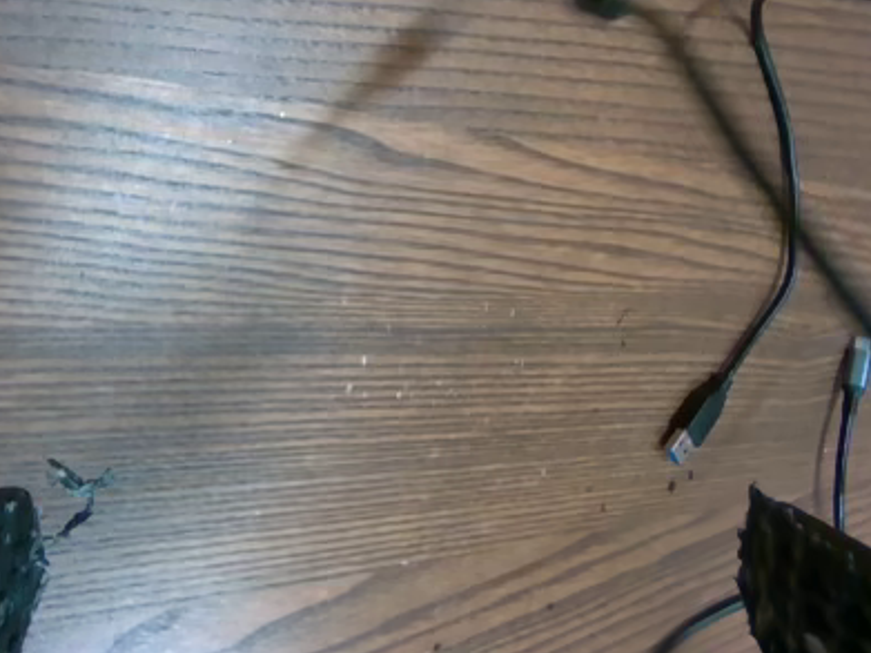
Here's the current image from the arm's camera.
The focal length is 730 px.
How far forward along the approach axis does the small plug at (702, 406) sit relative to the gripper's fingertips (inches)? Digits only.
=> 8.0
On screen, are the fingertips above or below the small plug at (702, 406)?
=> below
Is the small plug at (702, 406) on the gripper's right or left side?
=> right
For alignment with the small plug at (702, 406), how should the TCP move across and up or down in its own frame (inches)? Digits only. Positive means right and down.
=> (5.5, 5.1)
